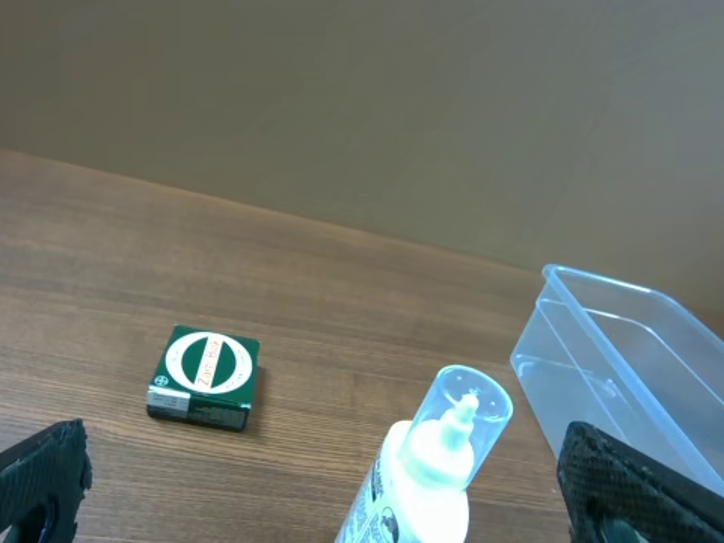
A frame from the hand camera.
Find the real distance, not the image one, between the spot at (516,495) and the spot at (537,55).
44.6 centimetres
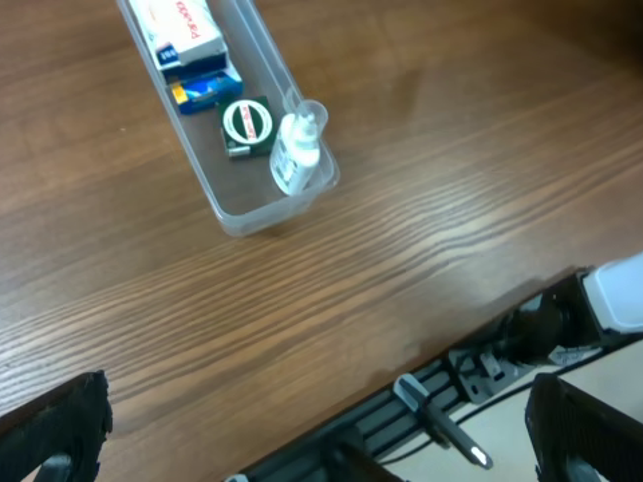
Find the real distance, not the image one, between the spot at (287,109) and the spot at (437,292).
28.5 centimetres
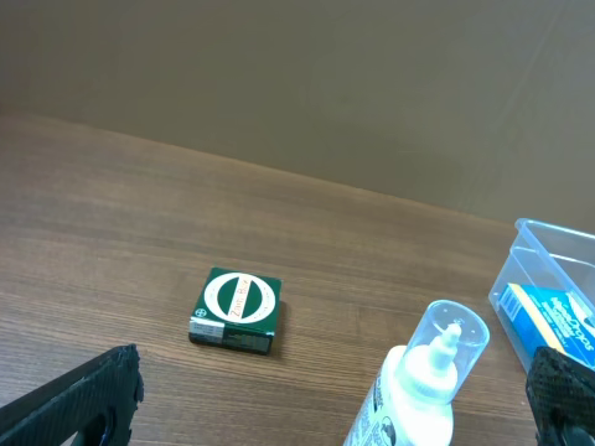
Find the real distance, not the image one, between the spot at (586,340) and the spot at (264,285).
26.5 centimetres
